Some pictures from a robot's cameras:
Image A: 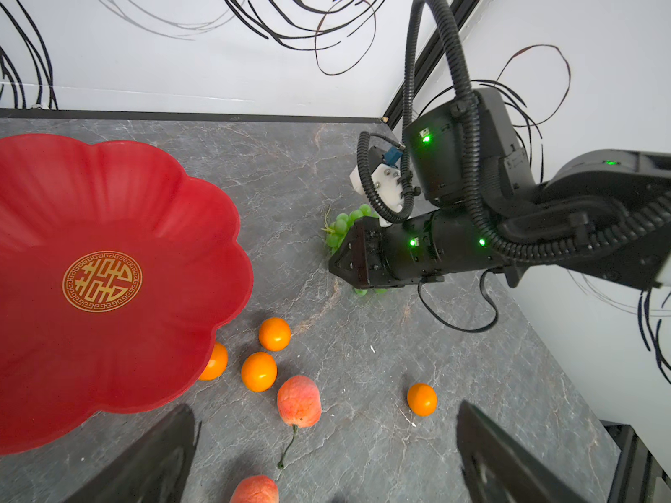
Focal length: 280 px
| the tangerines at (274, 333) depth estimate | 281 mm. |
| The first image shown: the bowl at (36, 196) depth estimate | 248 mm. |
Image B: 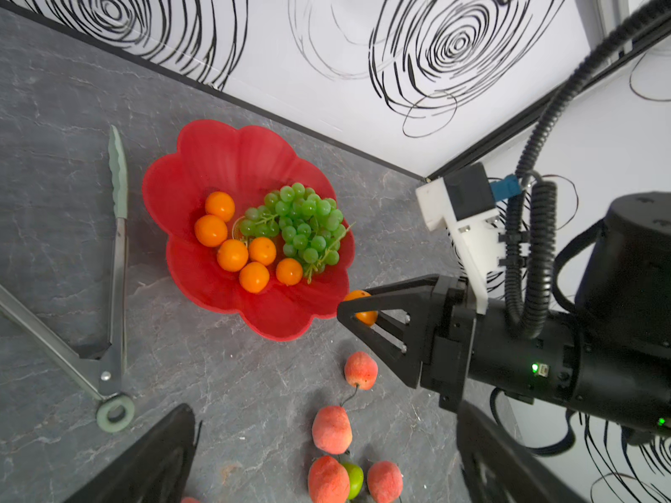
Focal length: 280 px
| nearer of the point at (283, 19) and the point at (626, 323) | The point at (626, 323). |
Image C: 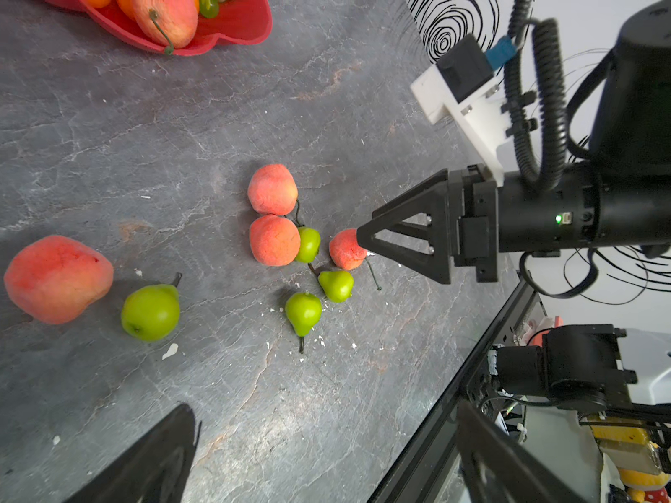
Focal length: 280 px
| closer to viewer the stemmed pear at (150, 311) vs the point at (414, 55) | The stemmed pear at (150, 311). |
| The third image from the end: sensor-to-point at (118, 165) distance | 280 mm. |
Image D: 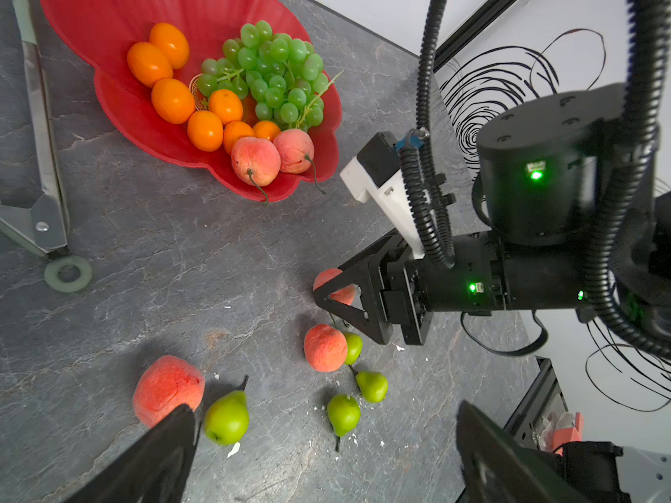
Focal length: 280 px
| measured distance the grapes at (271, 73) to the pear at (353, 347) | 282 mm. |
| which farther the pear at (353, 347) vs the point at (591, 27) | The point at (591, 27). |
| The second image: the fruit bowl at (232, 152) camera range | 345 mm. |
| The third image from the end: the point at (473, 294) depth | 198 mm. |
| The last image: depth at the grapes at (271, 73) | 301 mm. |
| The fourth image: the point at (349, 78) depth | 465 mm. |
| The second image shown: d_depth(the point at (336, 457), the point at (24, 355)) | 123 mm. |
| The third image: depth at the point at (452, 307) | 420 mm. |
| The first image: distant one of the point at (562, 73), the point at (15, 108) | The point at (562, 73). |
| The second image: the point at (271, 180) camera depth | 390 mm. |
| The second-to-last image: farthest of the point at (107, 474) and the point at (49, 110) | The point at (49, 110). |
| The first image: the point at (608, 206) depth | 154 mm. |
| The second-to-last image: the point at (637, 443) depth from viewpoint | 586 mm. |
